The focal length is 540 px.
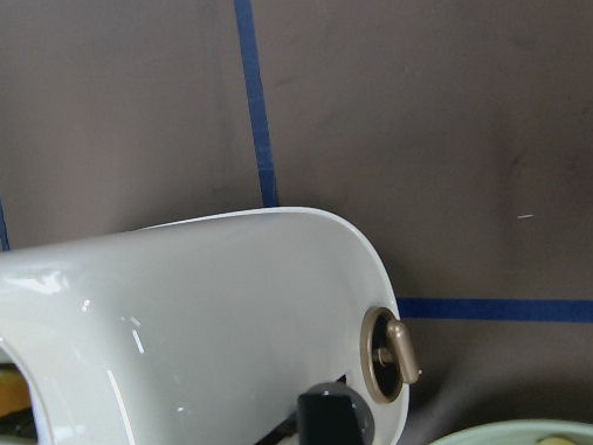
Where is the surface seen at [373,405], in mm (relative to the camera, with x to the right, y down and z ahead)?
(31, 75, 220)

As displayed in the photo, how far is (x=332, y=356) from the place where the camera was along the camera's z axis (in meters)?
0.200

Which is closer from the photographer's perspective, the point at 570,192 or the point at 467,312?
the point at 570,192

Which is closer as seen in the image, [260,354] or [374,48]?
[260,354]

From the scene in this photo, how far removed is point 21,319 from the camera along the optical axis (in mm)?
149

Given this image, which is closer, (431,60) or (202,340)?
(202,340)

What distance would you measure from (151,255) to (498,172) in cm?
15.4

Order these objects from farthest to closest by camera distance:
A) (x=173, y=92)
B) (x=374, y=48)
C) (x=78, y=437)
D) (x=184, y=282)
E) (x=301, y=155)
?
(x=173, y=92), (x=301, y=155), (x=374, y=48), (x=184, y=282), (x=78, y=437)

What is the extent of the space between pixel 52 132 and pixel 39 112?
1.7 centimetres

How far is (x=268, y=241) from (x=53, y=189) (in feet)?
0.783

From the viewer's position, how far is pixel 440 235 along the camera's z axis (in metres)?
0.254

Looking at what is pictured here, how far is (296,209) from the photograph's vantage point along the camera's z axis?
26.0 cm

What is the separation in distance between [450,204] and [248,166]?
111 mm

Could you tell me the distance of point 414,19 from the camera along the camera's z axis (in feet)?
0.796

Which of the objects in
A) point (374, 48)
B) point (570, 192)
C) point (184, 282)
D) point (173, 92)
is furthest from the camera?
point (173, 92)

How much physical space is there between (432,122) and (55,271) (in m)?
0.172

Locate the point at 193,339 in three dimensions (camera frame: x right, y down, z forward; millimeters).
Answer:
(-30, 34, 154)

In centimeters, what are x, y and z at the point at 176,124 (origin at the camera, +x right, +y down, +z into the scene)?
(-7.1, -5.8, 31.6)

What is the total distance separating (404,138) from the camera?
0.254m

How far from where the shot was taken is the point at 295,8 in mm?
269

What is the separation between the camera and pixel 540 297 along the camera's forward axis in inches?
9.34

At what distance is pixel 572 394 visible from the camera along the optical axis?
0.238 metres

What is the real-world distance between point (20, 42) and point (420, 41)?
278 millimetres
